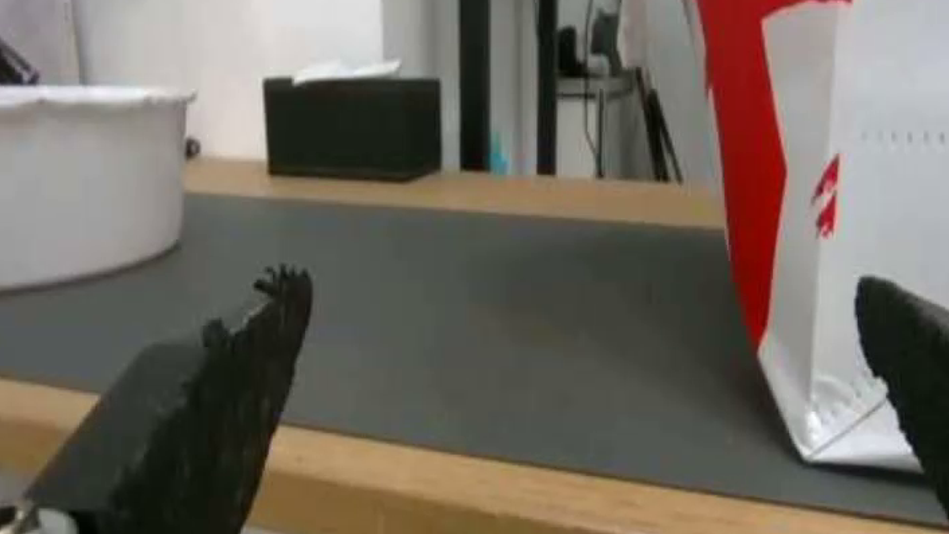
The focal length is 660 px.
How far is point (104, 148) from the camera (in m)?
0.432
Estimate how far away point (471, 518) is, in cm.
25.8
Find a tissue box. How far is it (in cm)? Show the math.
Pixel: (331, 127)
Opposite edges: (266, 129), (440, 129)
Size in the image = 440 − 266 = 174 px
Real size ≈ 22.5 cm
Distance from the camera = focal length × real size / size in the image = 660 × 22.5 / 174 = 85.3 cm
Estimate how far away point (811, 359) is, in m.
0.265
